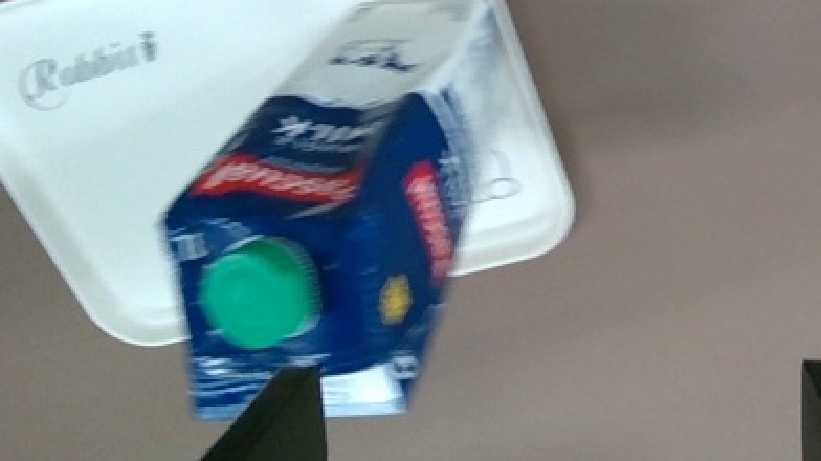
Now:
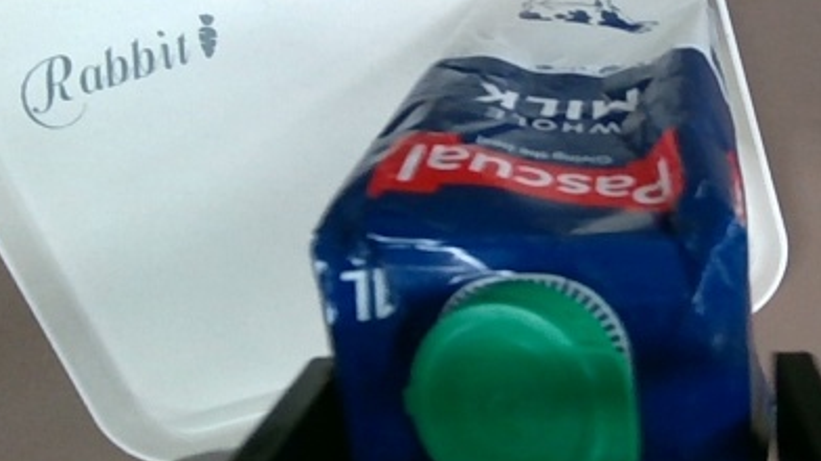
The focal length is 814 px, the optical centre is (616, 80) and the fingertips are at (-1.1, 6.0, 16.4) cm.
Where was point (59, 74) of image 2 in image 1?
[46, 72]
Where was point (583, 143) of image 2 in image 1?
[331, 158]
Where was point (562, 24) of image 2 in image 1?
[355, 67]
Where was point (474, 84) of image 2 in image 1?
[275, 120]
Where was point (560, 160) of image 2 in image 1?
[309, 171]
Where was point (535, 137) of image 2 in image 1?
[302, 155]
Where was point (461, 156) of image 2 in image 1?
[245, 172]
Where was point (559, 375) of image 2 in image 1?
[274, 286]
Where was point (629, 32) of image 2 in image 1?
[398, 73]
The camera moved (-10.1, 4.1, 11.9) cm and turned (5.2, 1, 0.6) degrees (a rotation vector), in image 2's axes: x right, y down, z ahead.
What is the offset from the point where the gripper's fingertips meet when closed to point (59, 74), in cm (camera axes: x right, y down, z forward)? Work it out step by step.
In image 1: (46, 72)
Lens distortion: small
Without the rotation = (46, 72) rotated by (-5.2, -1, -0.6) degrees = (23, 153)
Disparity in y = 153 - 74 = 79 px
Pixels from centre = 153 - 80 = 73 px
Depth = (focal length · move down - pixels from centre · move ahead) / disparity = (814 · 4.1 - 73 · 11.9) / 79 = (3337.4 - 868.7) / 79 = 2468.7 / 79 = 31.2 cm
Right of the camera ≈ -21.6 cm
Down from the camera ≈ -0.3 cm
Offset = (right, down, depth) - fingertips = (-21.6, -0.3, 31.2) - (-1.1, 6.0, 16.4) = (-20.5, -6.3, 14.8) cm
Is that point where the fingertips would close? no
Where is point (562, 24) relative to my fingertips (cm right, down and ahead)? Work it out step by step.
In image 1: (355, 67)
Lens distortion: small
Without the rotation = (355, 67) rotated by (-5.2, -1, -0.6) degrees = (339, 144)
Disparity in x = 339 - 562 = -223 px
Pixels from centre = 339 - 616 = -277 px
Depth = (focal length · move right - pixels from centre · move ahead) / disparity = (814 · (-10.1) - (-277) · 11.9) / (-223) = (-8221.4 - (-3296.3)) / (-223) = -4925.1 / (-223) = 22.1 cm
Right of the camera = (x - centre x) · depth / focal length = (562 - 616) · 22.1 / 814 = -1.5 cm
Down from the camera = (y - centre y) · depth / focal length = (24 - 80) · 22.1 / 814 = -1.5 cm
Offset = (right, down, depth) - fingertips = (-1.5, -1.5, 22.1) - (-1.1, 6.0, 16.4) = (-0.4, -7.5, 5.7) cm
Is that point where the fingertips would close? no
